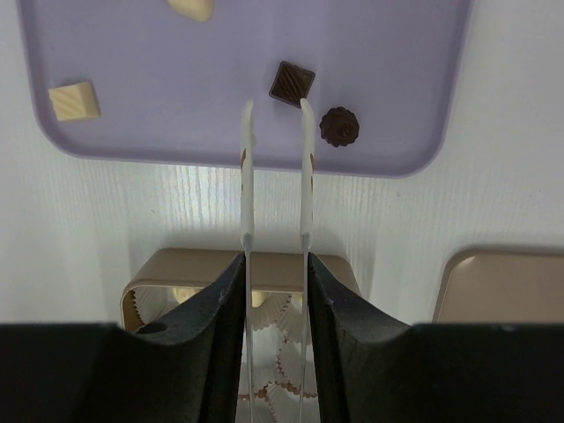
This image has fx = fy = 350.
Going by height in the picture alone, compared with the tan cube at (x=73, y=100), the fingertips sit lower.
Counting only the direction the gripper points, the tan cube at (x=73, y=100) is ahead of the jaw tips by 14.3 cm.
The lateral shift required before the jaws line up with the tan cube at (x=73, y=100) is 14.7 cm to the left.
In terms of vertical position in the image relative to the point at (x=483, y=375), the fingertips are further up.
